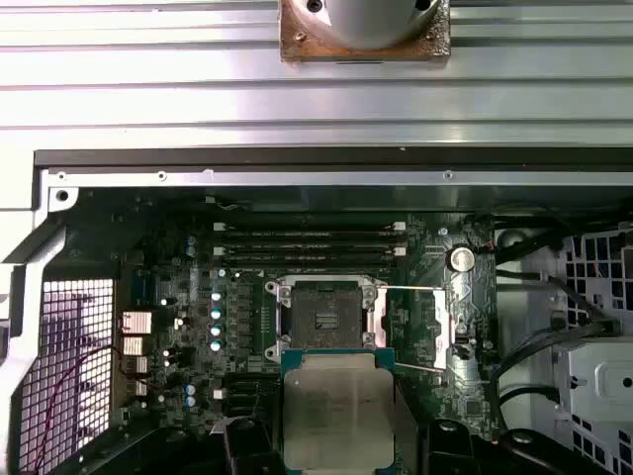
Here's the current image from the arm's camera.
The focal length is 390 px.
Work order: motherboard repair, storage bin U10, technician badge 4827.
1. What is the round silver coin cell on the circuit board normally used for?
It normally powers the board's clock and keeps its settings saved when the computer is off.
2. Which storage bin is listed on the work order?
The work order lists storage bin U10.
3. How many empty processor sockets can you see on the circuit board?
I can see one empty processor socket.
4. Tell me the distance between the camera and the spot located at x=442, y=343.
around 323 millimeters
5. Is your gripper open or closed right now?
My gripper is closed on the processor, with its jaws on either side of it.
